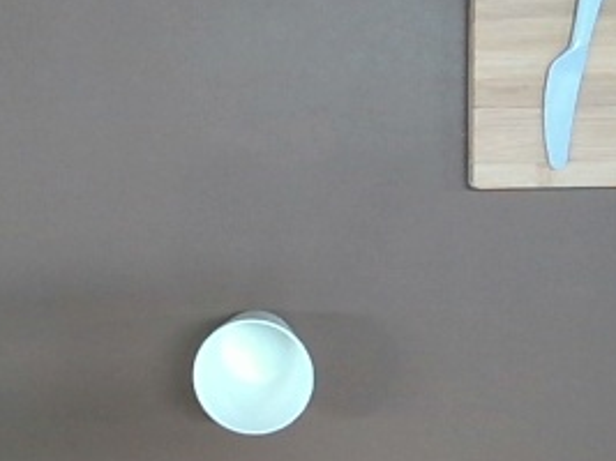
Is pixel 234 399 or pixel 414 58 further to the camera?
pixel 414 58

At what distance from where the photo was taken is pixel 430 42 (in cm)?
62.6

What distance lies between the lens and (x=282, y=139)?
63.0 centimetres

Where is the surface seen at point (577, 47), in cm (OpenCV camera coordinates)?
(17.9, -12.2, 61.9)

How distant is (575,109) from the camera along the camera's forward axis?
24.52 inches

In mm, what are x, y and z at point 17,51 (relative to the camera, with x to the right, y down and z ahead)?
(-204, -125, 618)

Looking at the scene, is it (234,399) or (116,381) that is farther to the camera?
(116,381)

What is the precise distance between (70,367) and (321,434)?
19.2cm

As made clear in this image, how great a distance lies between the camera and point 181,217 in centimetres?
63.4

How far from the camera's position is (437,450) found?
25.86 inches

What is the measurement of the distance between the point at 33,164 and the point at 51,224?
0.146 feet

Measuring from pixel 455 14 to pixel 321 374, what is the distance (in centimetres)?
26.8

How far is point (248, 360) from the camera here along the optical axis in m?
0.579

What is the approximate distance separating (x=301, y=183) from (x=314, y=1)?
12.4cm

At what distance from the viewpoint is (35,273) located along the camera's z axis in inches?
25.00

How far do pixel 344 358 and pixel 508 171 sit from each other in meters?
0.174

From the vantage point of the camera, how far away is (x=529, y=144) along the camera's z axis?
62.4 cm

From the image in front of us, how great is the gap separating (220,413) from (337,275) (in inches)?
5.40

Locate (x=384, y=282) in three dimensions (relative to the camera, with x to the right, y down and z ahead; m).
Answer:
(0.053, 0.038, 0.643)

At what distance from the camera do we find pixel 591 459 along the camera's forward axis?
66.0cm
